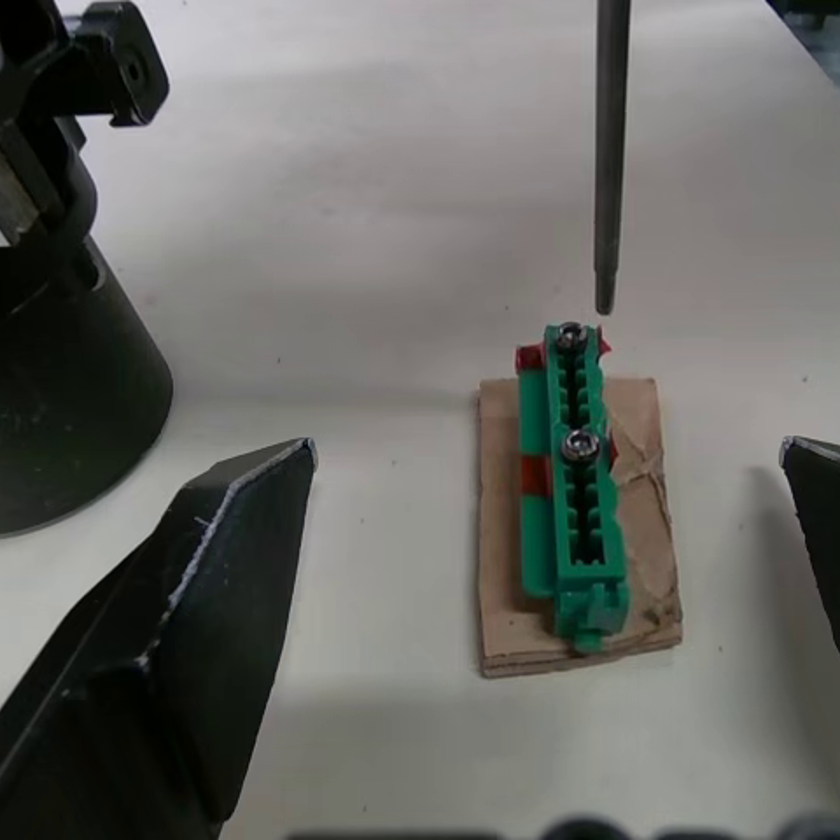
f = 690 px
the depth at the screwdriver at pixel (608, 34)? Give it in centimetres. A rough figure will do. Approximately 7 cm.
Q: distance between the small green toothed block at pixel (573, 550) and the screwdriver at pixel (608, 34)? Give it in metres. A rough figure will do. Approximately 0.06 m.
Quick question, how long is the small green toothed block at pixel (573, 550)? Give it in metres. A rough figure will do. Approximately 0.05 m.
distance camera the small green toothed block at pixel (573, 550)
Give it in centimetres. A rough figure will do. Approximately 9 cm.
